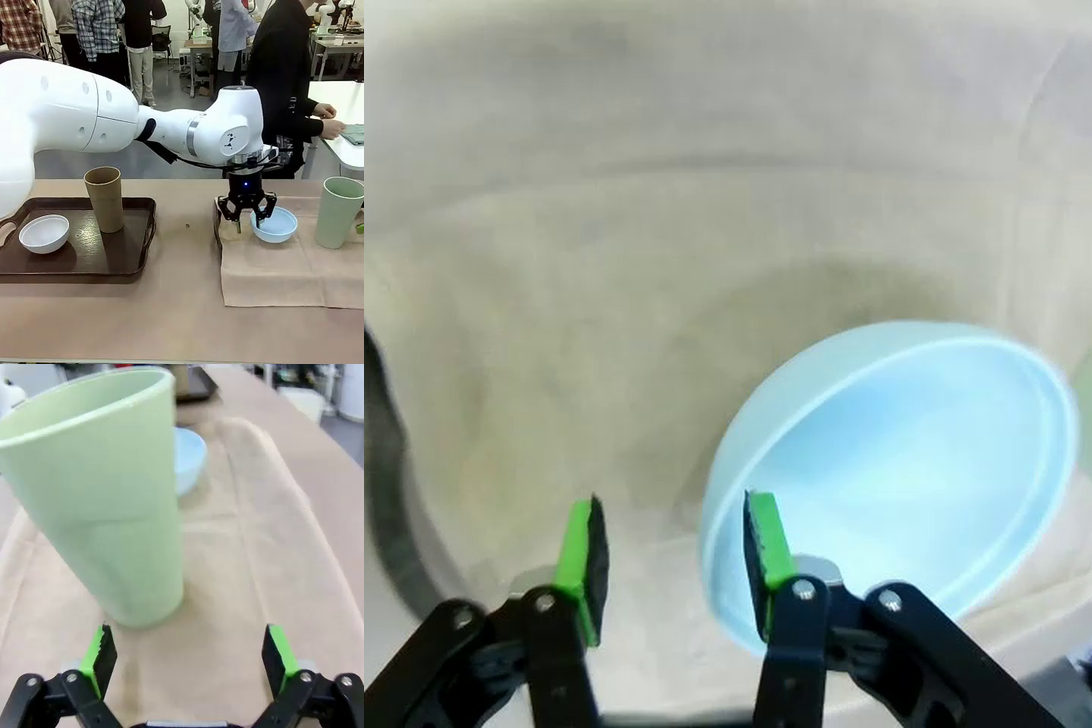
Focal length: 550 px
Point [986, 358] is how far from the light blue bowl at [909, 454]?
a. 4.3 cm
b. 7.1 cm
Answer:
a.
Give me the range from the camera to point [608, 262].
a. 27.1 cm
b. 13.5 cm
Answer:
b.
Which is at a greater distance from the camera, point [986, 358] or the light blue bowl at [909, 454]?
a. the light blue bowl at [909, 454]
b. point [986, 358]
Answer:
a.
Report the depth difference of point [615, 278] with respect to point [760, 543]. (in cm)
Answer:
2.1 cm
